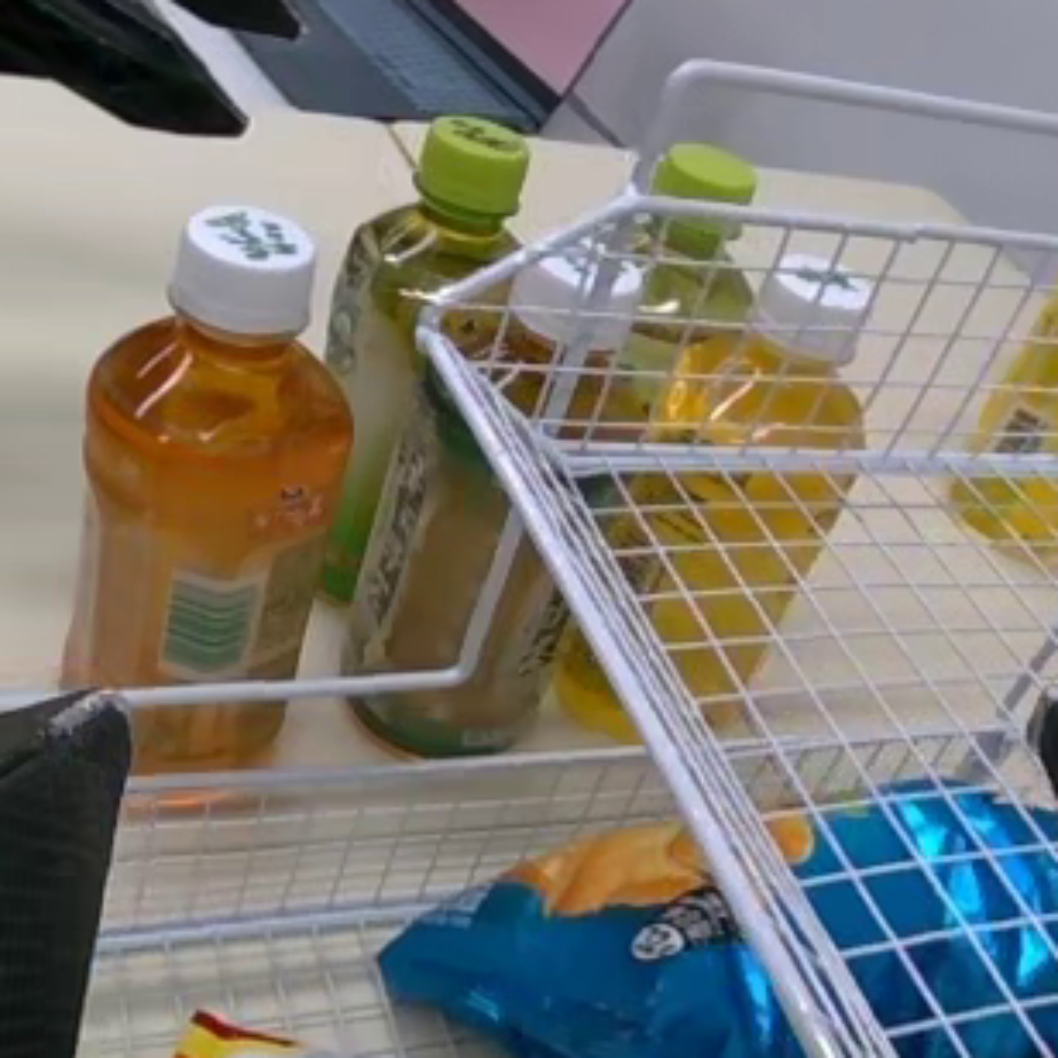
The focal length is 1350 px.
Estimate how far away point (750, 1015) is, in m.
0.219
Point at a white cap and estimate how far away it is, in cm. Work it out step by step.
Position in the image: (245, 273)
Edge pixels: (176, 261), (309, 280)
Apparent size = √((309 − 176)² + (280 − 261)²) = 134 px
Actual size ≈ 2.7 cm
Depth = focal length × actual size / apparent size = 1350 × 2.7 / 134 = 27.2 cm
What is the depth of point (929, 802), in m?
0.266
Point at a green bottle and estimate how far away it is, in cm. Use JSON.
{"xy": [420, 249], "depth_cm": 35.9}
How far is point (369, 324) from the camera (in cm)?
36.3
